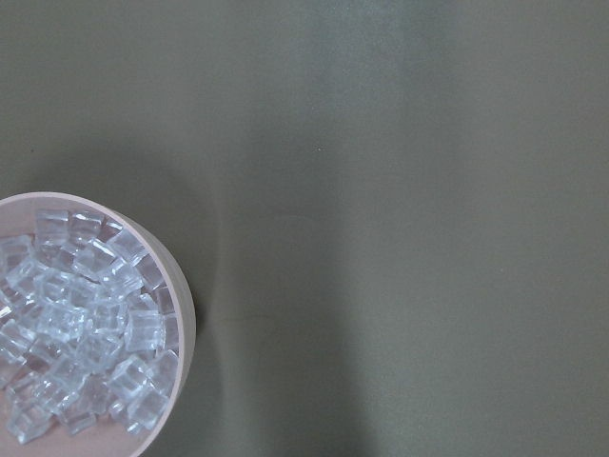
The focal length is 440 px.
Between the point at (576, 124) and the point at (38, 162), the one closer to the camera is the point at (576, 124).
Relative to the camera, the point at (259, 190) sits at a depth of 0.376 m.
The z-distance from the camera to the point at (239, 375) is 0.381 m.
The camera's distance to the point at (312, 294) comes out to 0.371 m.
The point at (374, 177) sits 0.363 m from the camera.
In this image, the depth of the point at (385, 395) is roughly 0.364 m.
